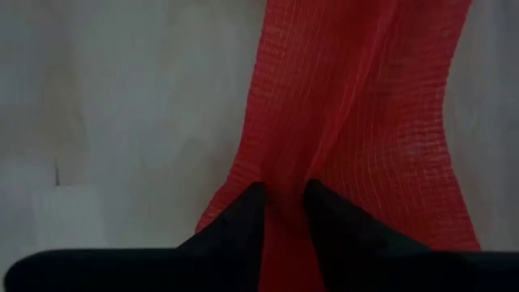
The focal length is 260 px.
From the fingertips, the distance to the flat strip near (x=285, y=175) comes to 0.3 in.
